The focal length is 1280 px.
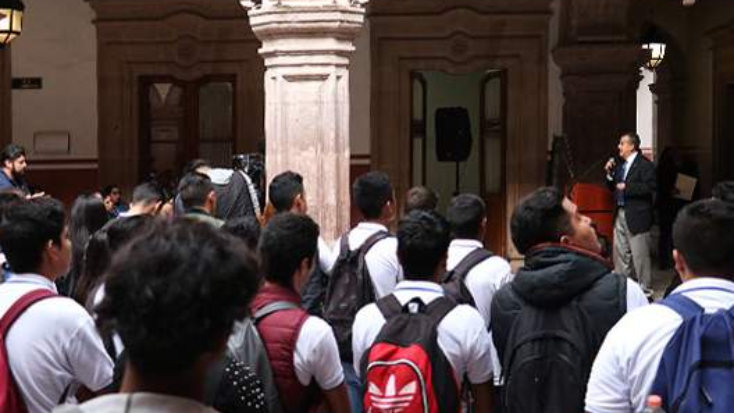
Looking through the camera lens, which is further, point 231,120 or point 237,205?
point 231,120

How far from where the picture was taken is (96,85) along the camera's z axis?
44.3 feet

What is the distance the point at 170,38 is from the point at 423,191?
321 inches

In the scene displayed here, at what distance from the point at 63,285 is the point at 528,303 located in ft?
9.62

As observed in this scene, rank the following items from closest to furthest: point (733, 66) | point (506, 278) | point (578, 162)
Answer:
1. point (506, 278)
2. point (578, 162)
3. point (733, 66)

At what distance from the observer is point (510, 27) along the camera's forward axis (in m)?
13.2

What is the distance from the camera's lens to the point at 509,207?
1317 centimetres

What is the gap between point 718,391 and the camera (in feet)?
8.85

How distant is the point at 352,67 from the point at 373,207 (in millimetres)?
8120

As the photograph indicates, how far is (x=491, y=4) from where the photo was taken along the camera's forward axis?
1311 cm

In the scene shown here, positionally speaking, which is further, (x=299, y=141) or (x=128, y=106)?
(x=128, y=106)

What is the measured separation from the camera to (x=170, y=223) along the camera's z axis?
6.66 ft

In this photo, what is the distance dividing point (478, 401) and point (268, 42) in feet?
16.7

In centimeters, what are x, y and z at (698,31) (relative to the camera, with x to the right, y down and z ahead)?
(474, -250, 1820)

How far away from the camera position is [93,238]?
4.47m

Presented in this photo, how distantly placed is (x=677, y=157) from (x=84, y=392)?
597 inches

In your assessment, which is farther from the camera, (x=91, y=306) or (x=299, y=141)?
(x=299, y=141)

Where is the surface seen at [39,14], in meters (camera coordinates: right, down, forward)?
(-3.42, -2.00, 13.41)

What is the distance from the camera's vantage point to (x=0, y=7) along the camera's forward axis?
1003cm

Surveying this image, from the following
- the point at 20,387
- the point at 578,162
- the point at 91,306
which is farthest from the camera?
the point at 578,162

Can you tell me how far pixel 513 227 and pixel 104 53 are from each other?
34.1 feet

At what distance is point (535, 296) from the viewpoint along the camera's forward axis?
3.41 m

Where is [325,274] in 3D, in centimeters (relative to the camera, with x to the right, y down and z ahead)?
(-18, 29, 548)
